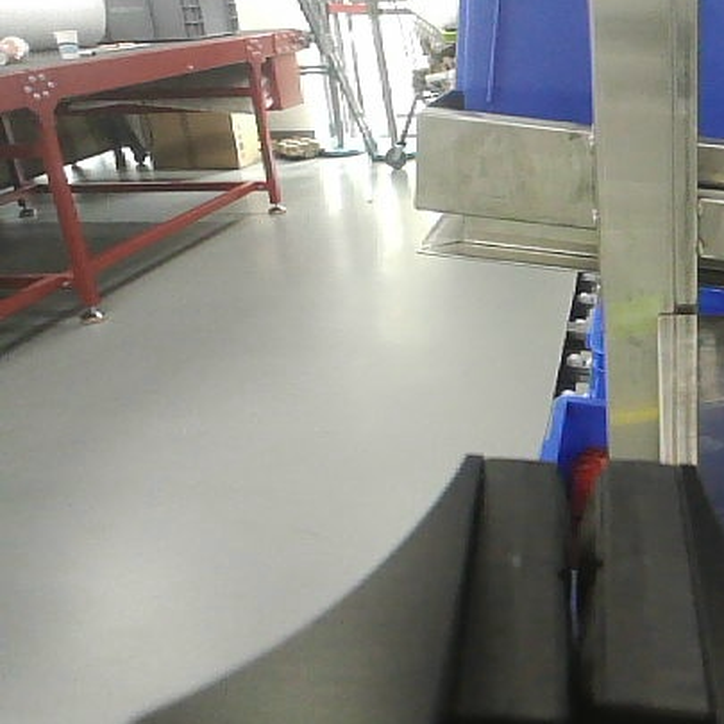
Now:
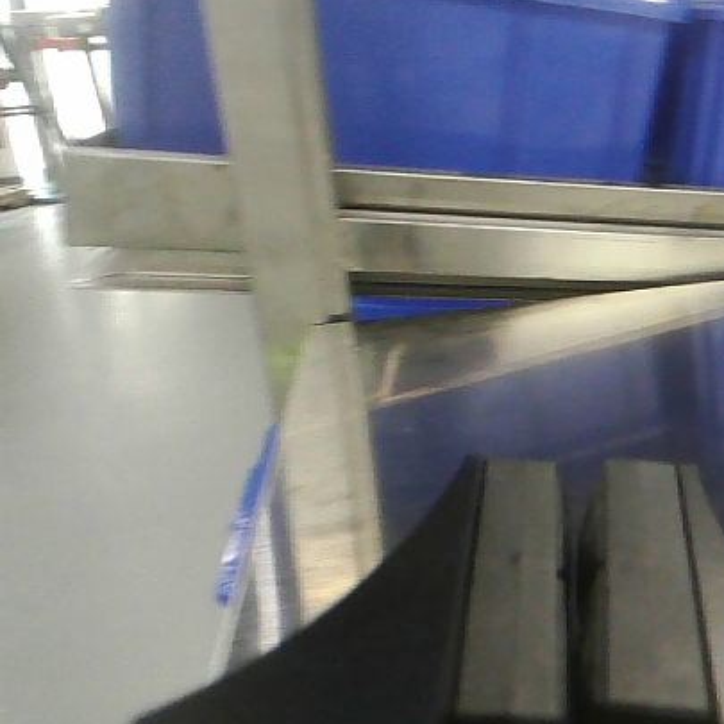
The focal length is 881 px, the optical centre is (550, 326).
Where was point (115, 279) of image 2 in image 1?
[455, 247]
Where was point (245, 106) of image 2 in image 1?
[619, 69]
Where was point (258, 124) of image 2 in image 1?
[629, 89]
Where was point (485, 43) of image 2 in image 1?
out of view
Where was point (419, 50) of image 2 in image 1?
out of view
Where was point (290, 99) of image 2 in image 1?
[668, 62]
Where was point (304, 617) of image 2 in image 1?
hidden
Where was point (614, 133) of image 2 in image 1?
out of view
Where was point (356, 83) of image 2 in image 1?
[716, 46]
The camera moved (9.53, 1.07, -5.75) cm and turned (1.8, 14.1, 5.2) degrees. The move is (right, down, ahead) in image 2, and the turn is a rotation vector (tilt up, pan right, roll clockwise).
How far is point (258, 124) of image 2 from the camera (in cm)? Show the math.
In image 1: (629, 89)
Lens distortion: small
Without the rotation = (629, 89) rotated by (-1.8, -14.1, -5.2) degrees = (391, 120)
Parallax in x = 391 - 258 = 133 px
Pixels from centre = 391 - 550 = -159 px
Depth = (focal length × move right - pixels from centre × move ahead) / parallax = (881 × 9.53 - (-159) × (-5.75)) / 133 = (8395.93 - 914.25) / 133 = 7481.68 / 133 = 56.3 cm
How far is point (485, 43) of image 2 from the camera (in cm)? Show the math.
In image 1: out of view, so can't triangulate
Depth by eye ≈ 70.9 cm
